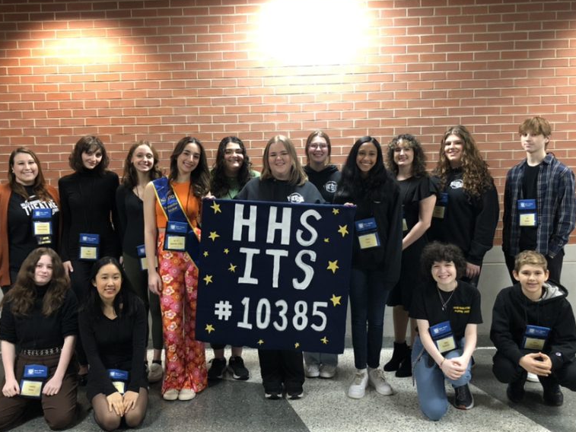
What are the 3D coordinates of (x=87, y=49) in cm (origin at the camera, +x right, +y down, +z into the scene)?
(-175, -145, 407)

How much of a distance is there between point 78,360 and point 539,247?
342 centimetres

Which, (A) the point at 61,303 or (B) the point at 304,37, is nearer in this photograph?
(A) the point at 61,303

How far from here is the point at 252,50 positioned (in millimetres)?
4094

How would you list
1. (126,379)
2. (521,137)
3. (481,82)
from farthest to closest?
(481,82) > (521,137) > (126,379)

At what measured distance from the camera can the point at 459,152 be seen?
341cm

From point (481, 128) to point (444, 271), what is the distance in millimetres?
1772

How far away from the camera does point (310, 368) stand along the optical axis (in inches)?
139

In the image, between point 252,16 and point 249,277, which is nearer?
point 249,277

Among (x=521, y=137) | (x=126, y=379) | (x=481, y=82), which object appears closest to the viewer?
(x=126, y=379)

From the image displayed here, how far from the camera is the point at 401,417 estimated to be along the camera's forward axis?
9.46 ft

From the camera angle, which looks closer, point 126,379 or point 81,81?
point 126,379

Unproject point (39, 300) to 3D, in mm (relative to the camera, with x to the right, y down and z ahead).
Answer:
(-1533, 524, 2888)

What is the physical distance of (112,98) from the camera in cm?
411

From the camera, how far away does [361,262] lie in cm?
306

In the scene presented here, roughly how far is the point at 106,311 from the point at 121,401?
535 millimetres

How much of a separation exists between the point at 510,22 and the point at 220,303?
11.2 ft

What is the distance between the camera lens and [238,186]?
3367 mm

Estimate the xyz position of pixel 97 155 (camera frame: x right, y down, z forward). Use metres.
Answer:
(-1.34, -0.43, 3.29)

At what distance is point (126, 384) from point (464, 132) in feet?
9.15

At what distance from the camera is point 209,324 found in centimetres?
285

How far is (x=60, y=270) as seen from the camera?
2915mm

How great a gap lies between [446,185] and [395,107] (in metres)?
1.00
